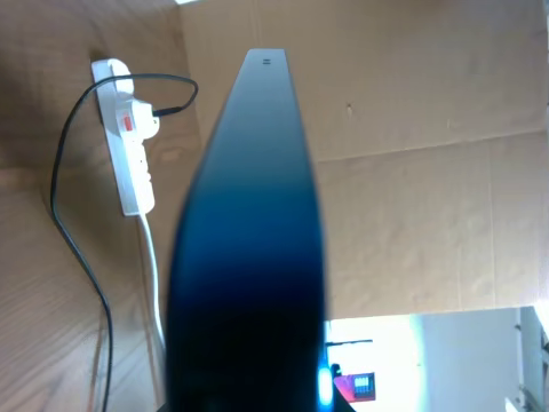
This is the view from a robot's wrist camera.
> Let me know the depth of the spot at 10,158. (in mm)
about 321 mm
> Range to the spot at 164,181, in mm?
about 651 mm
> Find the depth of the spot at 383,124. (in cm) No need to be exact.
about 85 cm
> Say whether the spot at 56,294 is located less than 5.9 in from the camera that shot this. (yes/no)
no
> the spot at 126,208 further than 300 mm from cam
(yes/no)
yes
